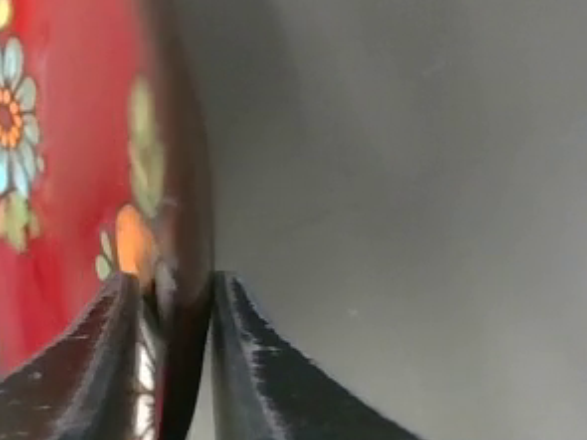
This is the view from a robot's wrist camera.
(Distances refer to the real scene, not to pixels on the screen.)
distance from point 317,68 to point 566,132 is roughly 0.057 m
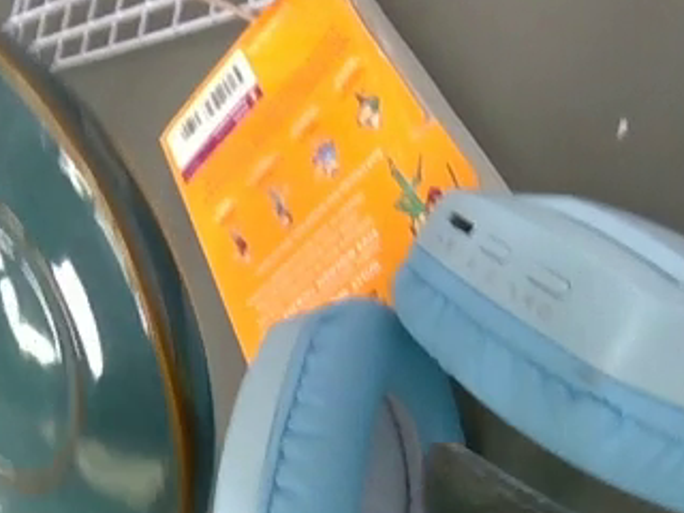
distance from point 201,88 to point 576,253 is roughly 0.279 m
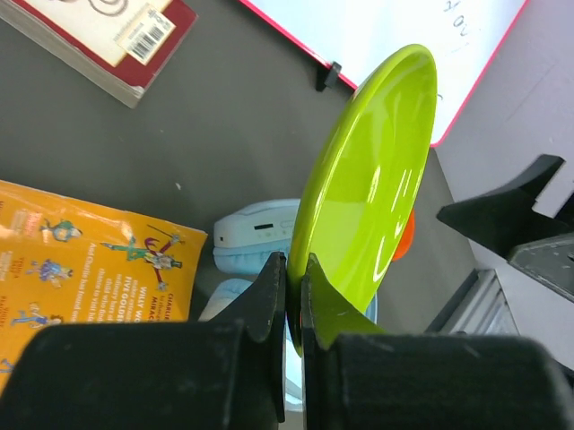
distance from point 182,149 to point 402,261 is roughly 0.349 m
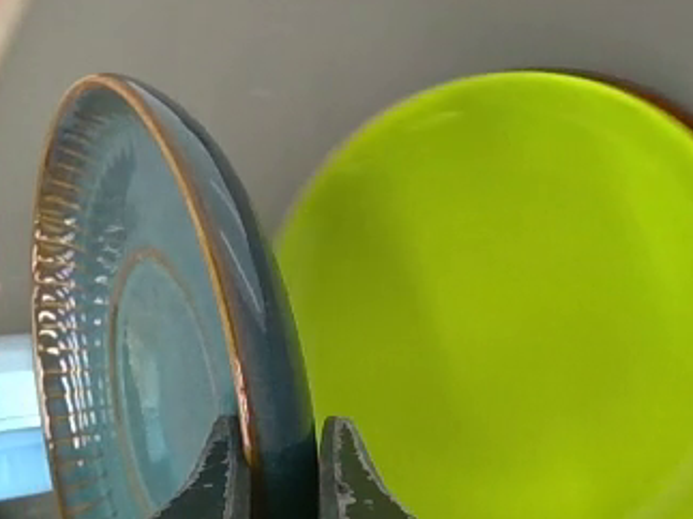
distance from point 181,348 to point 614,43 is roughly 0.163 m
